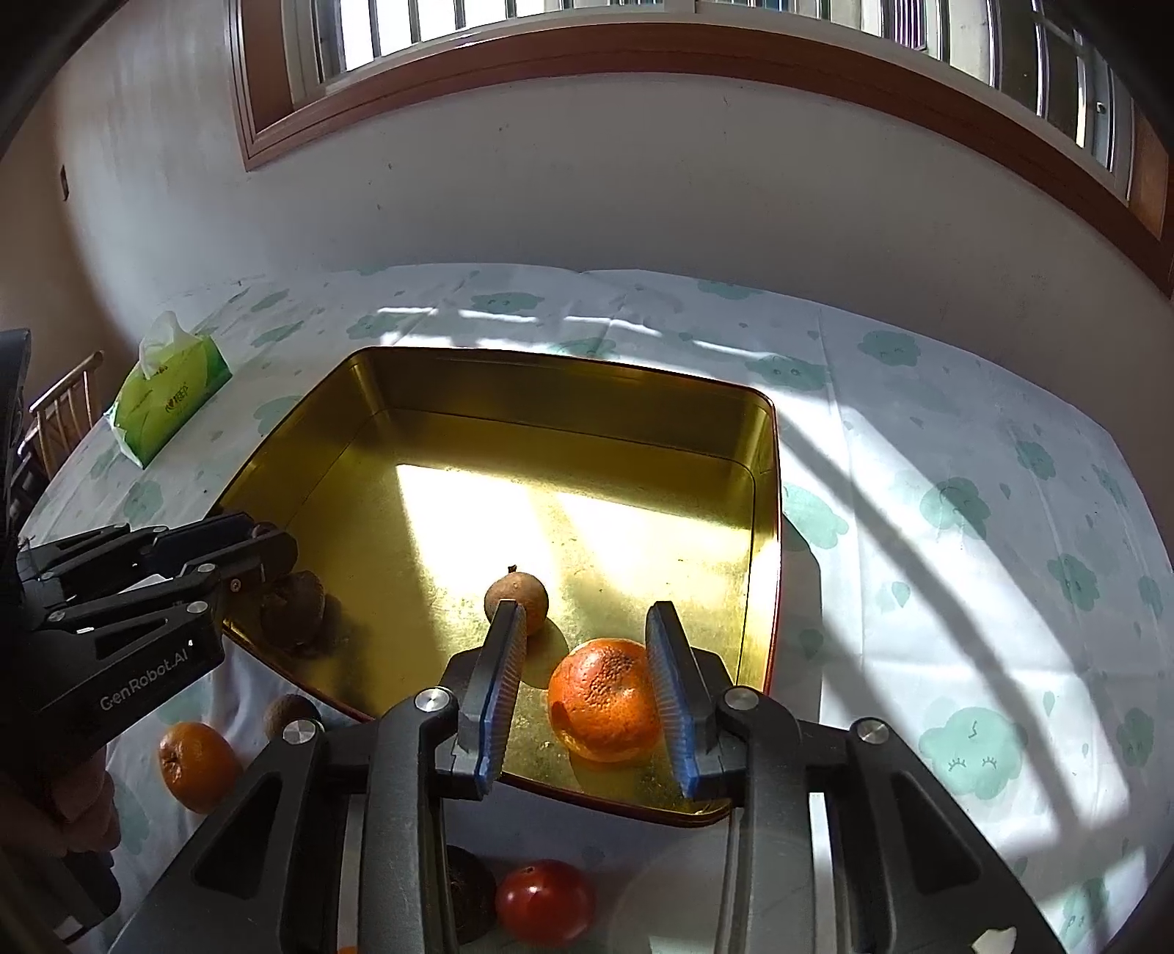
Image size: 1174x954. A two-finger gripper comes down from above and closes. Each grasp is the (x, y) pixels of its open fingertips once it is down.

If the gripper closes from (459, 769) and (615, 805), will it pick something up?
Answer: No

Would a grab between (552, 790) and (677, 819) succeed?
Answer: No

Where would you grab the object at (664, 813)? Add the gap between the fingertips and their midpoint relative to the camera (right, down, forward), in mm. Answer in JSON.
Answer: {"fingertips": [[603, 847], [623, 769]], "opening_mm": 26, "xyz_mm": [9, 92, 112]}

